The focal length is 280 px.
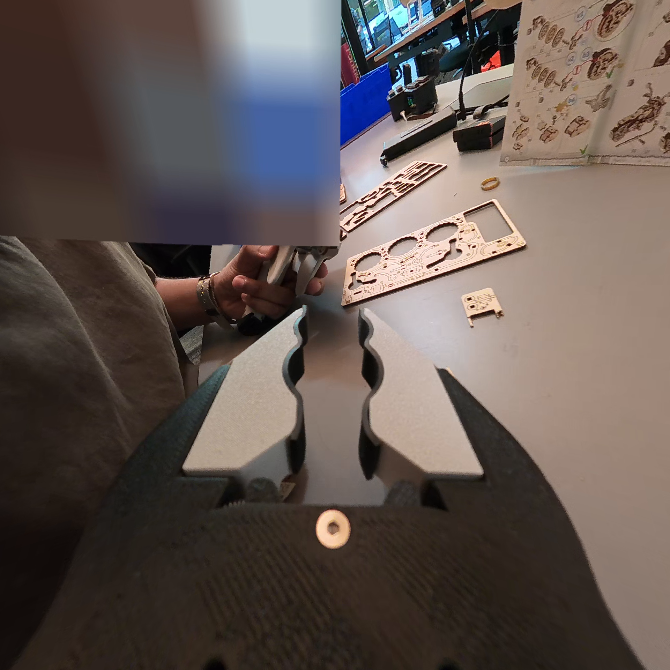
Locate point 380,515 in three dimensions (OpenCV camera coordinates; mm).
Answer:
(8, 33, 52)

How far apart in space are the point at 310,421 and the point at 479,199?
11.34 inches

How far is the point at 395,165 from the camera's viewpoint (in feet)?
1.651

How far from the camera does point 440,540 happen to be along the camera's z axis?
1.91 inches

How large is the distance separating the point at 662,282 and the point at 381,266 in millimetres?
202

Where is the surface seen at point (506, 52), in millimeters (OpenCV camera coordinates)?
(1150, -1899, 1889)

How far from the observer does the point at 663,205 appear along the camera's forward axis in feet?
0.622

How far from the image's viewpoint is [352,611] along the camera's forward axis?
1.61 inches

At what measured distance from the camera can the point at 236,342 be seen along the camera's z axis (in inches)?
14.01

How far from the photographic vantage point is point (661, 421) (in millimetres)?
121

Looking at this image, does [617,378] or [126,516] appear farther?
[617,378]

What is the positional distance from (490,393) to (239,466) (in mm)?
149

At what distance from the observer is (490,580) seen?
4.4 centimetres

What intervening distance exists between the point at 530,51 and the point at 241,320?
37.2cm

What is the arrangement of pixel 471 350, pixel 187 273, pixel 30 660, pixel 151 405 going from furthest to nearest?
pixel 187 273
pixel 151 405
pixel 471 350
pixel 30 660

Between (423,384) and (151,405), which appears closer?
(423,384)

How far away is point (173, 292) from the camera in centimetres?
38.1

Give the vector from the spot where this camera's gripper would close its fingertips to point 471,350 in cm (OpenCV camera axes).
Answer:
(9.1, 2.5, 3.4)

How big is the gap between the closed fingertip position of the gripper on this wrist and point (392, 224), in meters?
0.255

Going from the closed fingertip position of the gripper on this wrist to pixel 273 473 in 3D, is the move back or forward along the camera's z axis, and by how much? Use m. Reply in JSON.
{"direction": "back", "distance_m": 0.083}

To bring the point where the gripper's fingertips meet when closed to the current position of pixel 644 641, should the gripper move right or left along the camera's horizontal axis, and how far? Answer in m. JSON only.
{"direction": "right", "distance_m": 0.098}

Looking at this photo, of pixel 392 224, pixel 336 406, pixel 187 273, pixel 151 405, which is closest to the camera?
pixel 336 406

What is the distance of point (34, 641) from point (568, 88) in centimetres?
40.9

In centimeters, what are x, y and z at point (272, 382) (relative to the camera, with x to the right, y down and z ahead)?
(-1.9, 1.5, 8.6)

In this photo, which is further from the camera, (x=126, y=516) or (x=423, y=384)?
(x=423, y=384)

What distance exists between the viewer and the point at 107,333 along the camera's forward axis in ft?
0.764

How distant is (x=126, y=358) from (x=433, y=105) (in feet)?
2.540
